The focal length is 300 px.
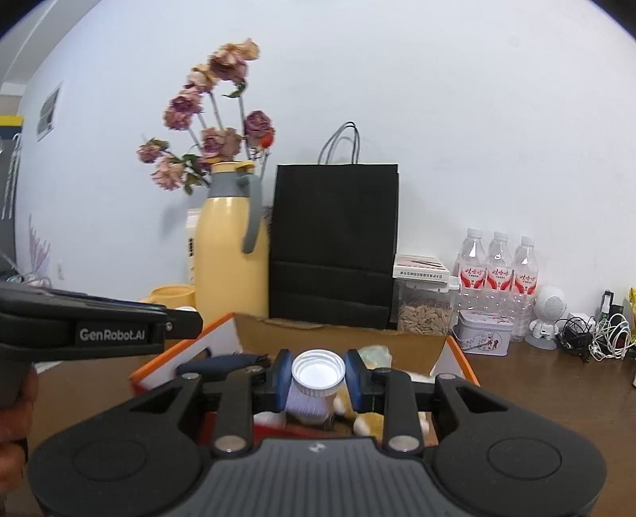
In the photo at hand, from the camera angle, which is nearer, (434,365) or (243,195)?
(434,365)

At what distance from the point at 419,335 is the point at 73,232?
58.65 inches

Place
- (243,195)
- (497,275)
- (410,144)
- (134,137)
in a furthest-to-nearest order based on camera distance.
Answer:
(134,137) > (410,144) > (497,275) > (243,195)

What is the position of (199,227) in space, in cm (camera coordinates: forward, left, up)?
(48.1, 20.7, 10.4)

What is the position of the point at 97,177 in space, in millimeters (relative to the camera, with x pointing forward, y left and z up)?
(904, 907, 448)

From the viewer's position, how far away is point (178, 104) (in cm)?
43.8

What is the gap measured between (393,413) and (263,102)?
0.79 meters

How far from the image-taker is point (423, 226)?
0.60 meters

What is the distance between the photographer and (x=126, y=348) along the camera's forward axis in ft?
0.27

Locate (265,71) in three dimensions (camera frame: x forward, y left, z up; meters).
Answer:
(0.629, 0.142, 0.575)

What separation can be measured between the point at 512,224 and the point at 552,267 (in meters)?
0.15

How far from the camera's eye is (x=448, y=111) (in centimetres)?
52.8

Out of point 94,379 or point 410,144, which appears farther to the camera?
point 410,144

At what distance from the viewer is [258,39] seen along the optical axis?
610 mm

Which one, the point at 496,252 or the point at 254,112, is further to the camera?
the point at 496,252

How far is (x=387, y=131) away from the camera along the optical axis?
582mm

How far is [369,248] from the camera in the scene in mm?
537

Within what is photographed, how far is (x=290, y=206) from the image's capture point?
0.58m

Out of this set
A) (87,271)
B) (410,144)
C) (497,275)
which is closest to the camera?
(497,275)

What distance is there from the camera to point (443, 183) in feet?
1.88

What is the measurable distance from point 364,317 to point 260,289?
202 mm

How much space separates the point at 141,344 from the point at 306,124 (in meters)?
0.68

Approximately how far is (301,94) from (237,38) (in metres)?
0.33
